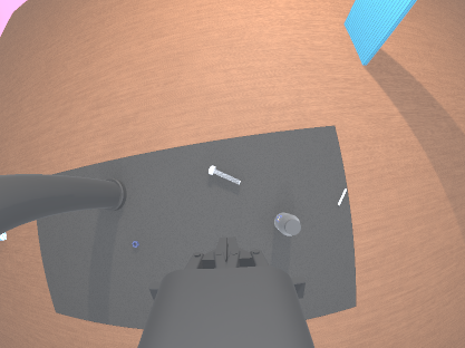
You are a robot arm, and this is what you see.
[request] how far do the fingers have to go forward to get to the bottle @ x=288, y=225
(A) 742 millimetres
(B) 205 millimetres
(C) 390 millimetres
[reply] (B)
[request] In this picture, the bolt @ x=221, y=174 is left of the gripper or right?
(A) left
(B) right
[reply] (A)
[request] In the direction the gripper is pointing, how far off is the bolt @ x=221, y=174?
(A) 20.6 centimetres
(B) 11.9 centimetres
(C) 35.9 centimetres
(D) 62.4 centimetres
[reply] (C)
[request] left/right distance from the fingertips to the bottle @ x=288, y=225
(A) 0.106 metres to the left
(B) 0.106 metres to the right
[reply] (B)
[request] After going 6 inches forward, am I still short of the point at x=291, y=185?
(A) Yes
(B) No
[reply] (A)
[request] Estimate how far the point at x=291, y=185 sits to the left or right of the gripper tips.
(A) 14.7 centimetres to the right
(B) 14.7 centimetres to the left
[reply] (A)
